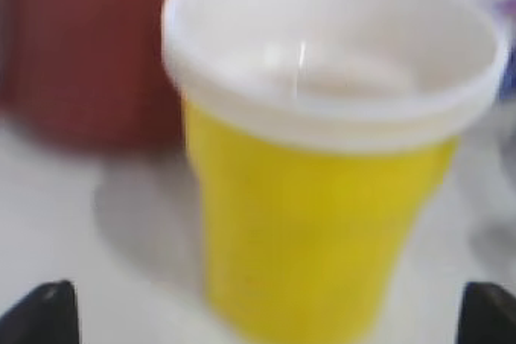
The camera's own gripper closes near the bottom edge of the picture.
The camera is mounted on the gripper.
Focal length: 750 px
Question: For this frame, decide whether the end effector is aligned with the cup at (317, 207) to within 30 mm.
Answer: Yes

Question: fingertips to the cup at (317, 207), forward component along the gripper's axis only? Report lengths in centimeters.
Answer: 3.0

